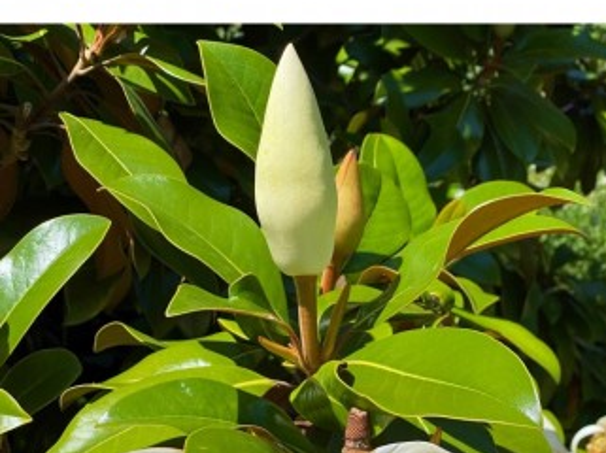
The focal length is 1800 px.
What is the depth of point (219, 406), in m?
0.82
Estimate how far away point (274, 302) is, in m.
0.88
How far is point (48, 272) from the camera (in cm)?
88.0
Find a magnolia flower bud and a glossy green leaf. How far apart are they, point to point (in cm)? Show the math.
Magnolia flower bud: pixel (295, 174), depth: about 80.1 cm
Glossy green leaf: pixel (157, 423), depth: about 80.1 cm
Offset in the image plane: about 12.7 cm
Depth offset = 80.1 - 80.1 = 0.0 cm
Straight-line distance = sqrt(offset in the image plane^2 + depth offset^2) = sqrt(12.7^2 + 0.0^2) = 12.7 cm
